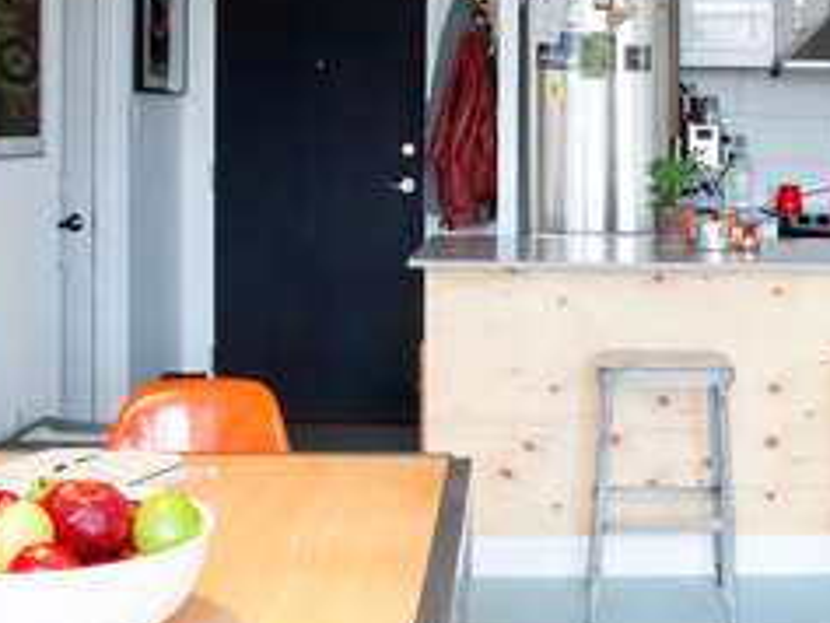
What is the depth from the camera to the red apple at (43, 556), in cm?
127.7
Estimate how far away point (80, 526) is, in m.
1.332
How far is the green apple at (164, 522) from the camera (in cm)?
134.7
